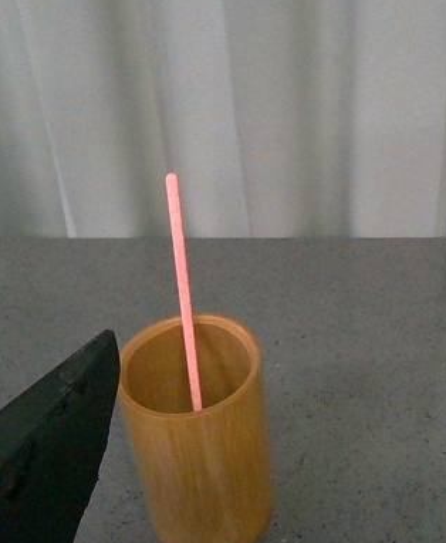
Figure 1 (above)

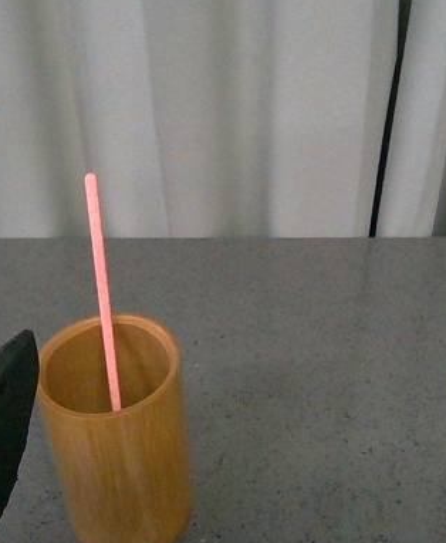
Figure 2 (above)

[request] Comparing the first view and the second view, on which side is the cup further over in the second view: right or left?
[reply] left
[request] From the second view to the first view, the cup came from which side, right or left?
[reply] left
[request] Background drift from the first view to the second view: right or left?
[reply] left
